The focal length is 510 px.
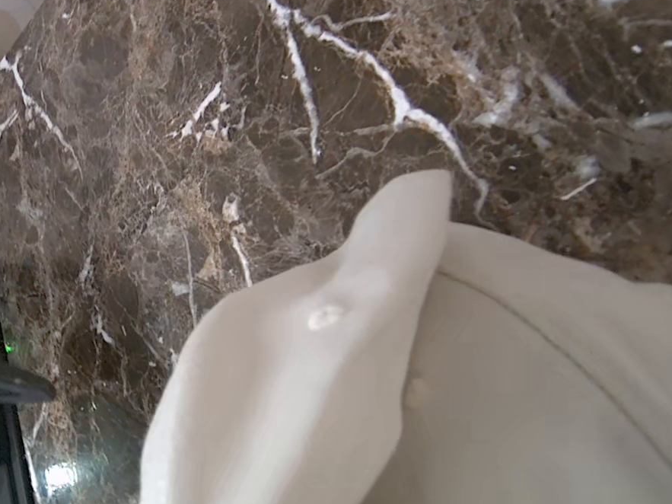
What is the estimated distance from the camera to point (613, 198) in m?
0.24

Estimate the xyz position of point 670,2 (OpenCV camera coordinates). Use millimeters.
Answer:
(118, -86, 252)

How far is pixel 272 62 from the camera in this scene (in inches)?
12.50

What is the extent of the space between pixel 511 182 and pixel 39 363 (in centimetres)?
32.2

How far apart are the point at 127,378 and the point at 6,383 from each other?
0.12 m

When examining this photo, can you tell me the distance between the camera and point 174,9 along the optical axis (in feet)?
1.19

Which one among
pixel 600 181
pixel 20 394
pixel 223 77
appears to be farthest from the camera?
pixel 223 77

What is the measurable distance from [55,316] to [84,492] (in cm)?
12.5

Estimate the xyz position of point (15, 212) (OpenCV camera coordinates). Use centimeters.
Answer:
(-27.4, -3.5, 39.2)

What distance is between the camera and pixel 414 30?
289 millimetres

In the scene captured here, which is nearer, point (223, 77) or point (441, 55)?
point (441, 55)

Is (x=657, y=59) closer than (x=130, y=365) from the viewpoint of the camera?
Yes

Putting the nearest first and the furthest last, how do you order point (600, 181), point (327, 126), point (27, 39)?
point (600, 181) < point (327, 126) < point (27, 39)

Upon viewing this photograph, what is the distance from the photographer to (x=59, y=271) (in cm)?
35.4

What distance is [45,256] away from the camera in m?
0.36

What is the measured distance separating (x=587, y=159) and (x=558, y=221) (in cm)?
2.5

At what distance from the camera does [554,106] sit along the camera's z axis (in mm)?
257

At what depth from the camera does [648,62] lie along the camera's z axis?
0.820ft

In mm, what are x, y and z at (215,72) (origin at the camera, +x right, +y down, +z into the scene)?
(-79, -108, 334)

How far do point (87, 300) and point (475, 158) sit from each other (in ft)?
0.84

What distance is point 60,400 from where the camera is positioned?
1.073 feet

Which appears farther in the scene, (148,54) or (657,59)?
(148,54)

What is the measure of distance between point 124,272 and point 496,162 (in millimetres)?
224
